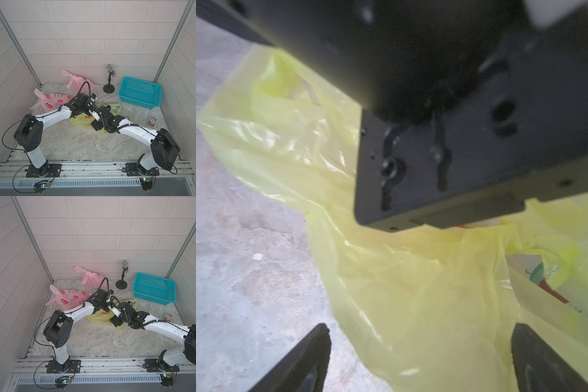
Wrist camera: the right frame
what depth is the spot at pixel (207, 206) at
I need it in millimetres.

270mm.

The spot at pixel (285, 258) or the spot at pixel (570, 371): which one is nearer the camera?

The spot at pixel (570, 371).

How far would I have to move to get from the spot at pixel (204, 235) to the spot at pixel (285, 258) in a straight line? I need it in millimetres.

92mm.

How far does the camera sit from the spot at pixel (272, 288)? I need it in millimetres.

233mm.

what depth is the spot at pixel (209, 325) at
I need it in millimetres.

230mm.

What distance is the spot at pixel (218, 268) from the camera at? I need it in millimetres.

246mm.

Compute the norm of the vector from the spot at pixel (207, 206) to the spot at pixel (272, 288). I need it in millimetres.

117mm.

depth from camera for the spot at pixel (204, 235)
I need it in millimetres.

259mm.

